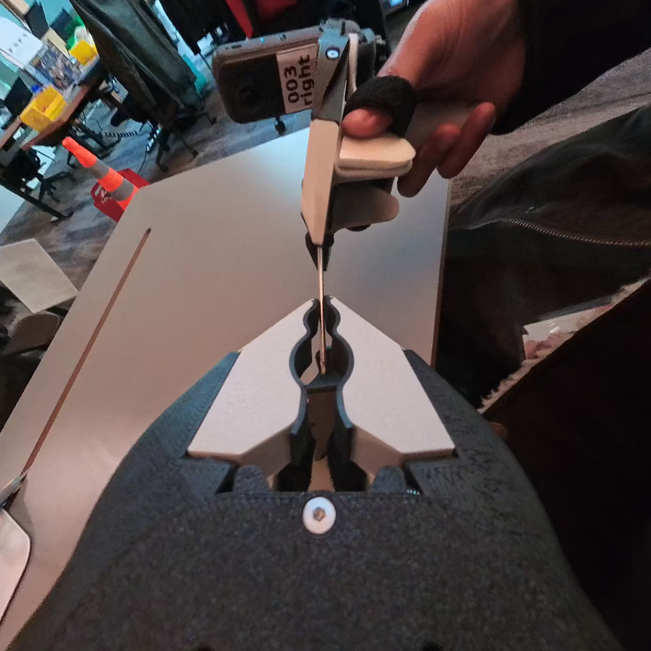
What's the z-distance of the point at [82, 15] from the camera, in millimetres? Close to 1630 mm.
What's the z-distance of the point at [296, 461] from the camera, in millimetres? Close to 77 mm.
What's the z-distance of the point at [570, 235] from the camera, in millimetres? Close to 214 mm.
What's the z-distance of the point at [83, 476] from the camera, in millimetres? Close to 373 mm.
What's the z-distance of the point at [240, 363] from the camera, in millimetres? Close to 90 mm.
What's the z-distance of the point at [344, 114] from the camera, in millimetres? Close to 155 mm.
